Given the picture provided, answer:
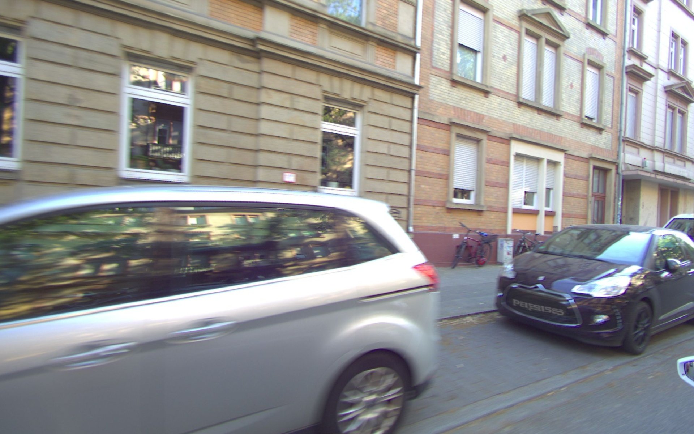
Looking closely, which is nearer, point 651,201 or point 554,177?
point 554,177

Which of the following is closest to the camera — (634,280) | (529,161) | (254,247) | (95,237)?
(95,237)

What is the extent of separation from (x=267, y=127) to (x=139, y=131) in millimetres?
2397

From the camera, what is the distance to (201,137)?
21.9ft

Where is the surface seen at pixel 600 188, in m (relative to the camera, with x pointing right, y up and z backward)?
(10.39, 1.23, -14.76)

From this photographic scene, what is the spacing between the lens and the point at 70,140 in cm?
573

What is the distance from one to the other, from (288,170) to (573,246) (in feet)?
17.2

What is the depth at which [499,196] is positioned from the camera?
11.2 metres

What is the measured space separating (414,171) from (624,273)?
5.75 m

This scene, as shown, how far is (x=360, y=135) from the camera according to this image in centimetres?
843

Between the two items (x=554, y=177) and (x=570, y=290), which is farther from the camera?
(x=554, y=177)

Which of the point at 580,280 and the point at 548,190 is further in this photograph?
the point at 548,190

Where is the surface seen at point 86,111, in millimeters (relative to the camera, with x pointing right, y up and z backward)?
(-4275, 1676, -5772)

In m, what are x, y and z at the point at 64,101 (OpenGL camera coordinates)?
(-4.53, 1.81, -5.65)

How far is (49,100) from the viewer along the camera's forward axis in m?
5.55

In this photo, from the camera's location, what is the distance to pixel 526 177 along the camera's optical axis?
1210cm

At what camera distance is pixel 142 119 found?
6850 mm

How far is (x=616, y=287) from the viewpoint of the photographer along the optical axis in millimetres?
4191

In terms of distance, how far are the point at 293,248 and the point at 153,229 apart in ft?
3.01

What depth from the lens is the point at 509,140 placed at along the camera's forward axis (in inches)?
443

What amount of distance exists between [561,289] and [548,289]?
14 cm

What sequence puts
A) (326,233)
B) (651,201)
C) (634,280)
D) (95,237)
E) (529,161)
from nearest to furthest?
(95,237)
(326,233)
(634,280)
(529,161)
(651,201)

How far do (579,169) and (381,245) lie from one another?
13981 millimetres
